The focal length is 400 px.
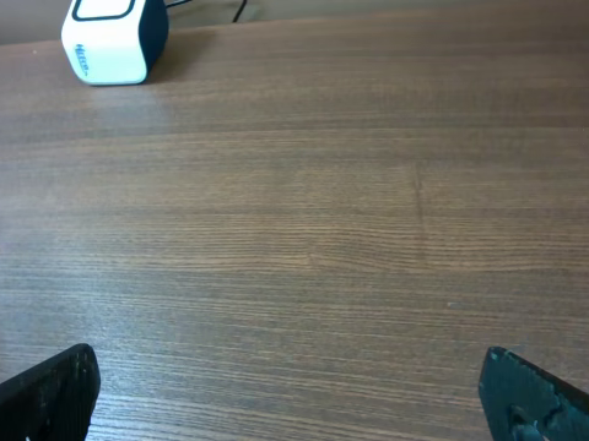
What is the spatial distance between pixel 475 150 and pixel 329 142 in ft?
0.384

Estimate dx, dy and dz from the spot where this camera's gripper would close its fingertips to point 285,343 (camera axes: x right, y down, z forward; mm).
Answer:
(-4, 37, 135)

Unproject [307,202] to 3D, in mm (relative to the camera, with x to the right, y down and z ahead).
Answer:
(9, -13, 299)

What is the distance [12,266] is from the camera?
0.289m

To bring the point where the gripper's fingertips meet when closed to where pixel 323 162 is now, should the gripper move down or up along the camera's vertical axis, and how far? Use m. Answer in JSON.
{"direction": "up", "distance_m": 0.082}

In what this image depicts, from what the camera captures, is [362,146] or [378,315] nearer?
[378,315]

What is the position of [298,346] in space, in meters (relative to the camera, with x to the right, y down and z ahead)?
(0.002, 0.072, 0.228)

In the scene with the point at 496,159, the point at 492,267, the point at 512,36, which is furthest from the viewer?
the point at 512,36

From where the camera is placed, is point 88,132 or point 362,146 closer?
point 362,146

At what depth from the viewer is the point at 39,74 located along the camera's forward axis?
0.487 metres

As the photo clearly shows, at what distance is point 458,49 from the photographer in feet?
1.372

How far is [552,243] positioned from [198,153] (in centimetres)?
27.8

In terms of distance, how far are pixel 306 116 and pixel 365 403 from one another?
252 mm

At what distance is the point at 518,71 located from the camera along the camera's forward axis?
380 mm

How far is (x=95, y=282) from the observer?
0.893 feet

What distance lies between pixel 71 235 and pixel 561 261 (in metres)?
0.342

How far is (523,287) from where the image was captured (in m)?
0.237

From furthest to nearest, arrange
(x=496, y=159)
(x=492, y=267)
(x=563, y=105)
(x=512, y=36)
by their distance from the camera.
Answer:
1. (x=512, y=36)
2. (x=563, y=105)
3. (x=496, y=159)
4. (x=492, y=267)

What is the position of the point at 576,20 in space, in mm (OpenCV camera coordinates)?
(306, -218, 432)

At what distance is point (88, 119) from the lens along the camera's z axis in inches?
16.00

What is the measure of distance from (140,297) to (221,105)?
0.215 m

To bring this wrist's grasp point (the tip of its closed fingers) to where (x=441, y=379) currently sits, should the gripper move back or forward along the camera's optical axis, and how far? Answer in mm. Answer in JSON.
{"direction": "forward", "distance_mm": 114}

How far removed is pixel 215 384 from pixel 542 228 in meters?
0.228

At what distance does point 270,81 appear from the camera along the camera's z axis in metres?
0.416

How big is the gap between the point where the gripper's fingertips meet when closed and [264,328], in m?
0.146

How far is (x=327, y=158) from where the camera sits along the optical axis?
0.329m

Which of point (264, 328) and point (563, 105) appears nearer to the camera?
point (264, 328)
